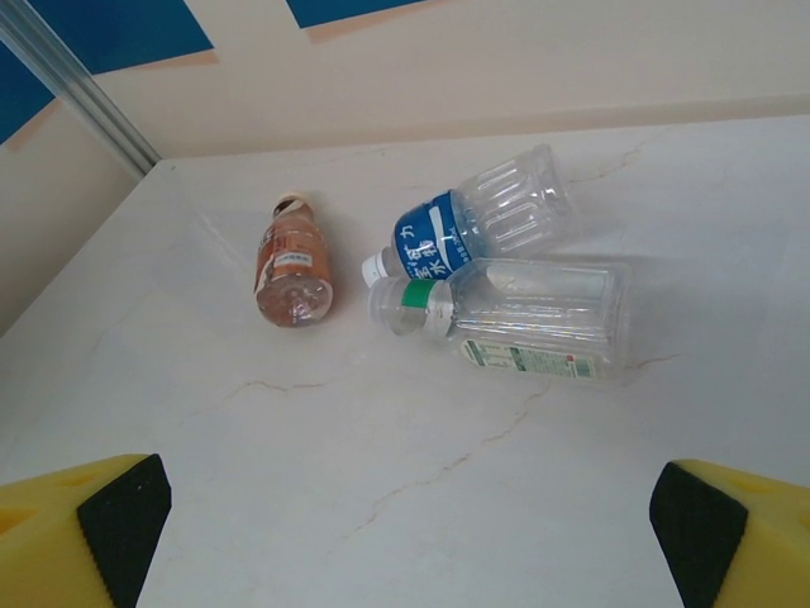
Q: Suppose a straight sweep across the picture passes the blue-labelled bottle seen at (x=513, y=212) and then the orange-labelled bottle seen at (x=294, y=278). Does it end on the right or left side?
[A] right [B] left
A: B
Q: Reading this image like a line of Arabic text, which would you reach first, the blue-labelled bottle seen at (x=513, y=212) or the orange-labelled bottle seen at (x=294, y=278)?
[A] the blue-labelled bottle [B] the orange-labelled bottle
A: A
